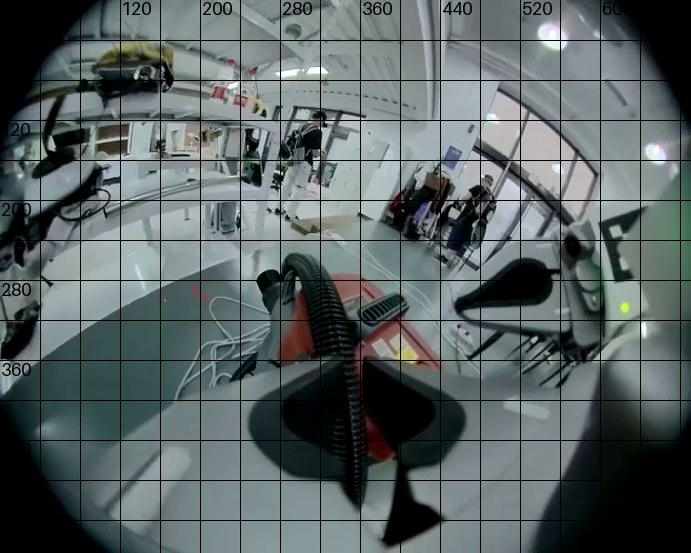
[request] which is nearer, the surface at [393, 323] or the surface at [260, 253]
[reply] the surface at [393, 323]
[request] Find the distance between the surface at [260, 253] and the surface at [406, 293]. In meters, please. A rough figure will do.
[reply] 1.1 m
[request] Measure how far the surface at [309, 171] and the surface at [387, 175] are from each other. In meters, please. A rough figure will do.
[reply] 1.7 m
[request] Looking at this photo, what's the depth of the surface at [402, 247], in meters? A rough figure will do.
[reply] 2.4 m
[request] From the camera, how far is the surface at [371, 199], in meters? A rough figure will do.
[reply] 3.3 m
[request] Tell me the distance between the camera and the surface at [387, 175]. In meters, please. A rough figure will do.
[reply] 3.0 m
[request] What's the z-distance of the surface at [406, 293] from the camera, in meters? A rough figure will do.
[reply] 1.3 m
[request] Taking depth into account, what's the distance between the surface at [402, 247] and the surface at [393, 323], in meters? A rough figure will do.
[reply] 2.3 m
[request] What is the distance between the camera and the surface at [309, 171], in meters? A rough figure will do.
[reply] 2.0 m
